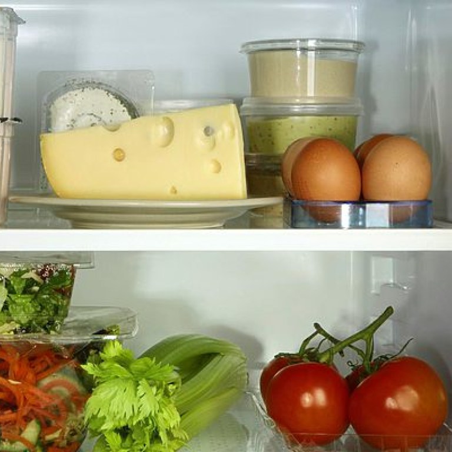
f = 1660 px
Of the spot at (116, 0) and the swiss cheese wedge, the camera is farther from the spot at (116, 0).
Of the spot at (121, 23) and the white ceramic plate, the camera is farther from the spot at (121, 23).
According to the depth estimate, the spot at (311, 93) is 47 inches from the camera.
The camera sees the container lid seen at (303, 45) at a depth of 47 inches.
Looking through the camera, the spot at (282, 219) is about 47 inches away.
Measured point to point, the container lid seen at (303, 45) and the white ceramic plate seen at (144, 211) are 7 inches apart.
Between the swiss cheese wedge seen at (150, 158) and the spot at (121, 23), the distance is 8 inches.
